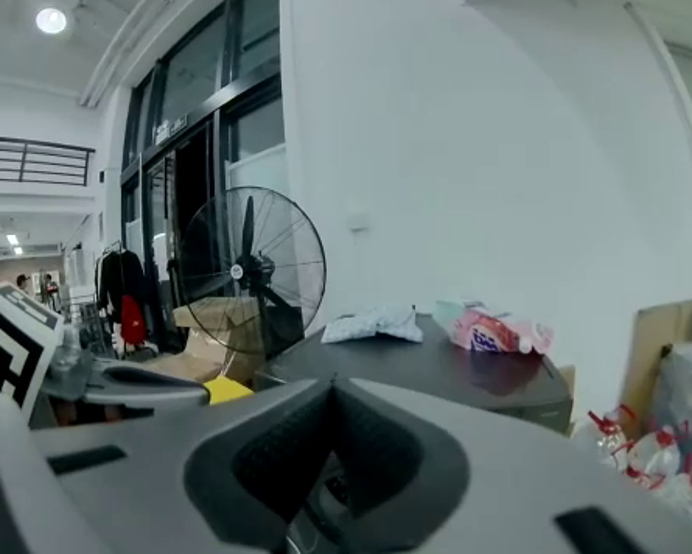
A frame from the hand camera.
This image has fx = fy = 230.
Depth difference? the surface at x=136, y=349 vs. the surface at x=517, y=287. I need it in centimeters.
136.6
Depth estimate for the surface at x=509, y=352, please. I need it in centimeters.
43.0
What margin of depth does the surface at x=131, y=206 have over the surface at x=159, y=133 in centimeters?
67.4
What is the Euclidean distance between the surface at x=296, y=319 and the surface at x=509, y=352 in centimeters?
84.6
In three-dimensional space, how far apart are the surface at x=136, y=349 and the surface at x=517, y=287 in centimeters?
373.7
the depth at the surface at x=296, y=319 in centimeters?
105.7
Say the depth of the surface at x=515, y=310. I need it in centimeters.
91.4
